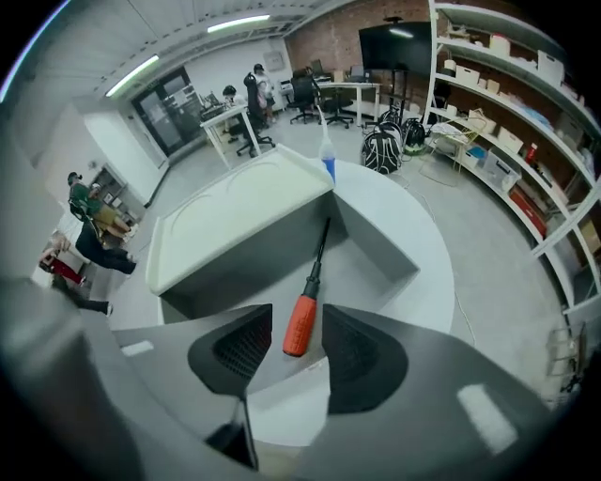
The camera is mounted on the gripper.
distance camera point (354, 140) 68.0 inches
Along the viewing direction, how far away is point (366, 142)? 42.3 inches
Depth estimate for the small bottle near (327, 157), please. 8.9 inches
